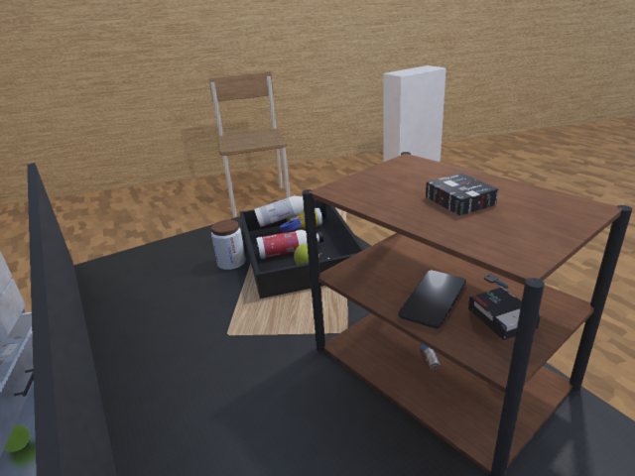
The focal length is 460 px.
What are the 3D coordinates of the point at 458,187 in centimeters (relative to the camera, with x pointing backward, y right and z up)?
(-72.6, 22.6, 8.0)

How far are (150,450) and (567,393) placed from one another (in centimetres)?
76.6

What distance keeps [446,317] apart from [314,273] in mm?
268

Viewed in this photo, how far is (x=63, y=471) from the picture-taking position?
0.424 metres

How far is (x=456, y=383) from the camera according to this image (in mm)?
884

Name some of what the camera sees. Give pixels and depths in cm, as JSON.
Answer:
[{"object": "bottle", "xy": [280, 210], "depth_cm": 141.6}, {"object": "box", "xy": [498, 311], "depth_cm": 73.7}, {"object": "phone", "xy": [433, 298], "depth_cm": 81.0}, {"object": "jar", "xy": [228, 244], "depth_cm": 127.9}]

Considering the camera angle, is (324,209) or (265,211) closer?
(265,211)

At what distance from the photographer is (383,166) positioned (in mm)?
919

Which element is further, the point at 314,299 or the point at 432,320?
the point at 314,299

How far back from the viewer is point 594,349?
5.875 ft

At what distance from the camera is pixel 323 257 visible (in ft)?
4.411

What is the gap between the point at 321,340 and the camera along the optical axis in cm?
98.5

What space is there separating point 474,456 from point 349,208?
0.455 m

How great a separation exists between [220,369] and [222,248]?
0.404 meters

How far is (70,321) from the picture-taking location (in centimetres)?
85.8

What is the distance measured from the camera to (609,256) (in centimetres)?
72.1

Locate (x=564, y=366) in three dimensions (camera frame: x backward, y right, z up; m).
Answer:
(-1.725, 0.934, -0.487)

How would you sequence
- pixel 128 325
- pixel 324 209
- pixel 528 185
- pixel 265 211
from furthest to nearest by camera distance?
pixel 324 209 → pixel 265 211 → pixel 128 325 → pixel 528 185
